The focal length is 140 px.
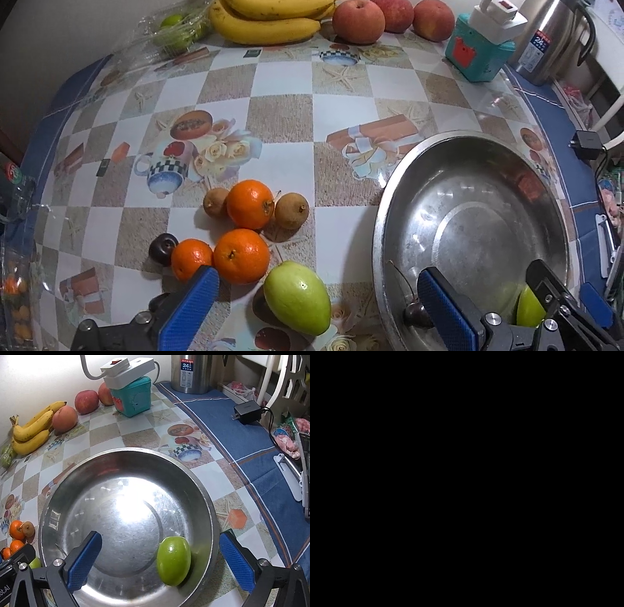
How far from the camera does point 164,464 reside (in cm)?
19.1

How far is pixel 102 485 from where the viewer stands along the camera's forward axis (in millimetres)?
209

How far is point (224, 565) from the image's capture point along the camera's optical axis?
5.41 inches

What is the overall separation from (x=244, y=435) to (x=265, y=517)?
0.191 m

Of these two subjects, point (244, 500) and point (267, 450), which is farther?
point (267, 450)

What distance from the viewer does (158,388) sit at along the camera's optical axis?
0.400 m

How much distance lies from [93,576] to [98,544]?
9.1 cm

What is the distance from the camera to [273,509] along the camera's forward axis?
6.61 inches

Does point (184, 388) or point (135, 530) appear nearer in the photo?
point (135, 530)

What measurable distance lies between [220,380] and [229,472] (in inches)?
18.53

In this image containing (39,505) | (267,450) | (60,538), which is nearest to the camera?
(60,538)

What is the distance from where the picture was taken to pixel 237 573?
65 millimetres

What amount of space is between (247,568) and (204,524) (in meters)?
0.093

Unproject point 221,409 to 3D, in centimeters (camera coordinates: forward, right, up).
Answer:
(31.8, 17.6, 19.6)

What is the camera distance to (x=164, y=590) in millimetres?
128

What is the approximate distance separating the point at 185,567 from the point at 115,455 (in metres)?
0.173

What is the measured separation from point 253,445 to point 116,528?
1.004ft

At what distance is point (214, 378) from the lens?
0.421 meters

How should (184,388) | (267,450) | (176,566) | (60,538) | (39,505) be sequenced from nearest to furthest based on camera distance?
(176,566)
(60,538)
(39,505)
(267,450)
(184,388)

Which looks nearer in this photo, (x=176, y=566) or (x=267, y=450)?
(x=176, y=566)

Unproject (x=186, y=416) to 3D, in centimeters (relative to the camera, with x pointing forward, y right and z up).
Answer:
(29.3, 7.0, 14.6)

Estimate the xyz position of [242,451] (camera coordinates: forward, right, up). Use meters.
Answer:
(0.235, 0.170, 0.062)

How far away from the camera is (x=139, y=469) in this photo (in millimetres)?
209
